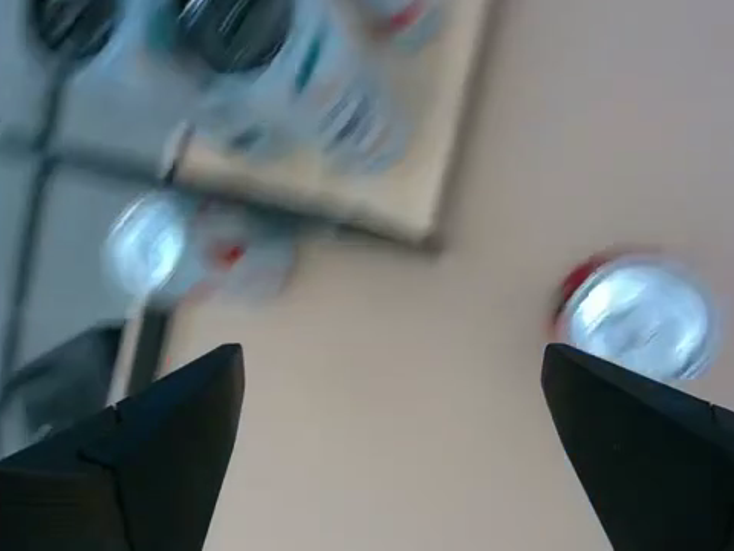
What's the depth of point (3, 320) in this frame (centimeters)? About 155cm
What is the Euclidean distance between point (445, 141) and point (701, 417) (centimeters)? About 26cm
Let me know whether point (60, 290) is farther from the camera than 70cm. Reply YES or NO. YES
